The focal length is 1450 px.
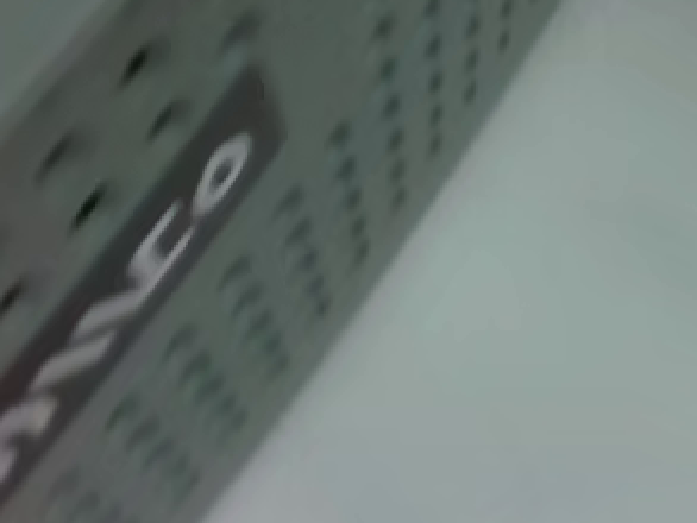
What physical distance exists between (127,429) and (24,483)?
1.8 centimetres

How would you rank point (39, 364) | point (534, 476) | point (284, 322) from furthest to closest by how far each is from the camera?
1. point (534, 476)
2. point (284, 322)
3. point (39, 364)

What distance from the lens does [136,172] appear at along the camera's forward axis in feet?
0.437

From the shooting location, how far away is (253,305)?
0.599ft

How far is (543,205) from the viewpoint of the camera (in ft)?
0.840

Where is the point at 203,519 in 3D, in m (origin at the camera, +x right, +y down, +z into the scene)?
(-0.023, 0.042, 0.235)

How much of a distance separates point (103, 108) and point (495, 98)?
13.2 cm

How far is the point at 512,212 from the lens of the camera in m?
0.256

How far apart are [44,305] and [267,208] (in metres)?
0.040

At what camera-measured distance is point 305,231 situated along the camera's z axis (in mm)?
184

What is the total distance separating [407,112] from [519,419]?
0.229 ft

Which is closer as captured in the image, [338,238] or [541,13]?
[338,238]

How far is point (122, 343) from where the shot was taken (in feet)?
0.503

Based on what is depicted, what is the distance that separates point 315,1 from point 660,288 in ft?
0.401

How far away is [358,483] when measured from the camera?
0.792 ft

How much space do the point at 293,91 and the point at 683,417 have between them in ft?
0.383

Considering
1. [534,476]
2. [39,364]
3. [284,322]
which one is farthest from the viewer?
[534,476]

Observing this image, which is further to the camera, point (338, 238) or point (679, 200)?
point (679, 200)

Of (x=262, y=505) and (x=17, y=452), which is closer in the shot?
(x=17, y=452)

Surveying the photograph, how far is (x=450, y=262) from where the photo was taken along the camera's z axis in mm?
254

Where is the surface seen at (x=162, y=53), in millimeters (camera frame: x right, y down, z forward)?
(-16, -18, 125)

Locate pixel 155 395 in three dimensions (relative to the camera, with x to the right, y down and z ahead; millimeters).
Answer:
(-22, 16, 171)

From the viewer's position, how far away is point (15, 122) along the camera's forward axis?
0.325ft
